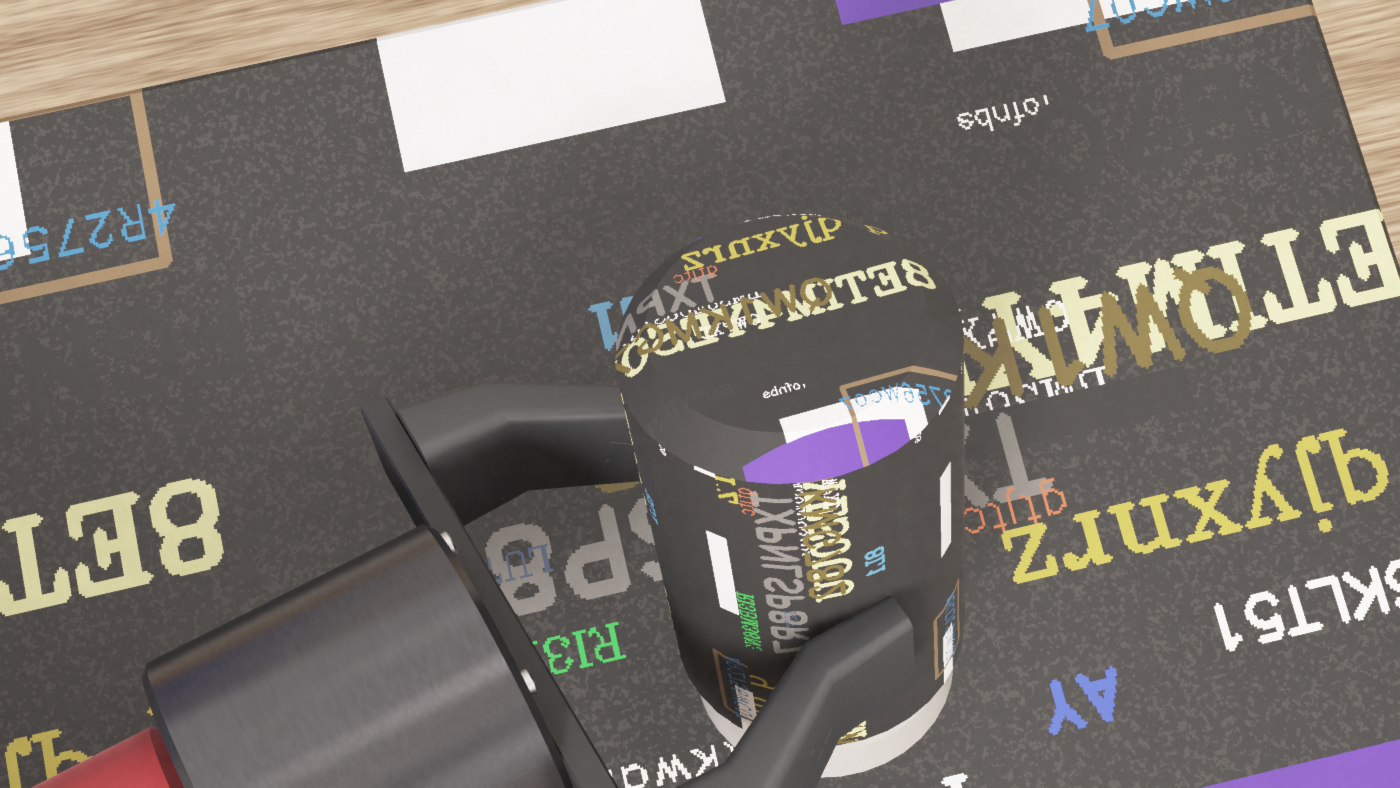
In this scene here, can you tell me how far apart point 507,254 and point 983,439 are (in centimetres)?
13.0

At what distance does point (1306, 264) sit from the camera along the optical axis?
50.4cm

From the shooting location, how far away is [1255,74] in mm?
516

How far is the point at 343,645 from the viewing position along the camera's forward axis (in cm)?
33.5

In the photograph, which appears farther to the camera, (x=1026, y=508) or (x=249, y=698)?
(x=1026, y=508)

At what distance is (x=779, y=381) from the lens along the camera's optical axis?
326 millimetres

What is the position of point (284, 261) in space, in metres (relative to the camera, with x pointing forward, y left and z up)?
(0.502, 0.106, 0.034)

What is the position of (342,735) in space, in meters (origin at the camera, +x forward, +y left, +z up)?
(0.327, 0.060, -0.057)

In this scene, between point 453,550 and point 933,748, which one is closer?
point 453,550

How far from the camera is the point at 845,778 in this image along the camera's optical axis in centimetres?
47.4

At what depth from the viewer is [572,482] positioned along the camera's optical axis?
402mm

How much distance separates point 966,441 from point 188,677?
0.733 ft

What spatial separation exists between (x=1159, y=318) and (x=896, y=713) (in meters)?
0.160

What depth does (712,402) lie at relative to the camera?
1.065 ft

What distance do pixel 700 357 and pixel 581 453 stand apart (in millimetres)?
70

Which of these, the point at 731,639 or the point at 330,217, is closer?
the point at 731,639

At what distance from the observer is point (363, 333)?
49.8 centimetres

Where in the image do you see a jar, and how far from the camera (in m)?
[801, 457], 0.319 m
